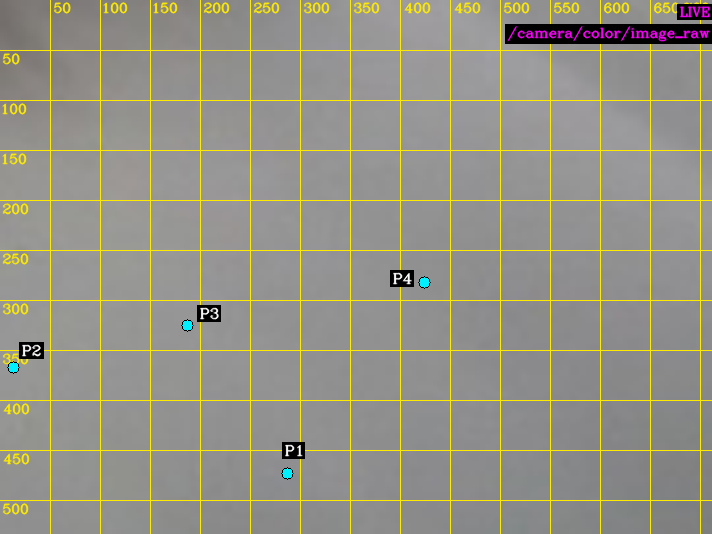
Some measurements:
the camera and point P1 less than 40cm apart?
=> Yes.
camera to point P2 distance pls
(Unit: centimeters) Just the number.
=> 20
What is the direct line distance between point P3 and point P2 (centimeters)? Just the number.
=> 3
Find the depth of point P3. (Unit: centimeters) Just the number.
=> 20
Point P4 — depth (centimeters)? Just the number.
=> 21
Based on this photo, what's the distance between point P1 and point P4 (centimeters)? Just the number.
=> 4
